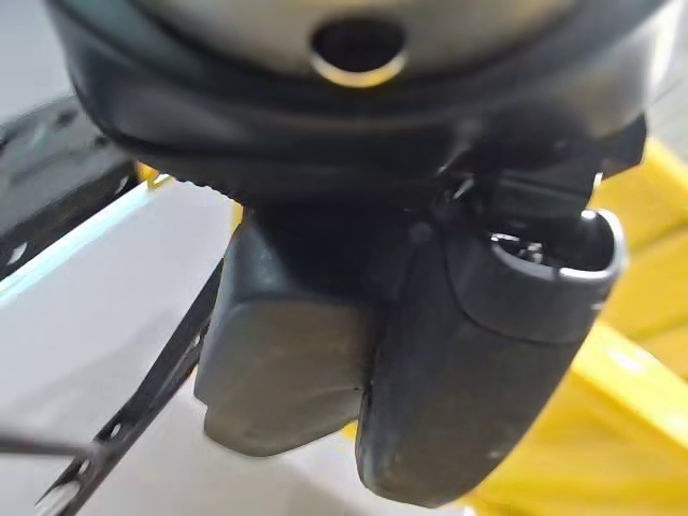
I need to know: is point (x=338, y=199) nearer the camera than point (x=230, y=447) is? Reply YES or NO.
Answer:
YES
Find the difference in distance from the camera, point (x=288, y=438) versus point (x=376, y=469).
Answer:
approximately 2.1 cm
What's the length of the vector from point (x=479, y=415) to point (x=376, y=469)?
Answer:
approximately 3.5 cm
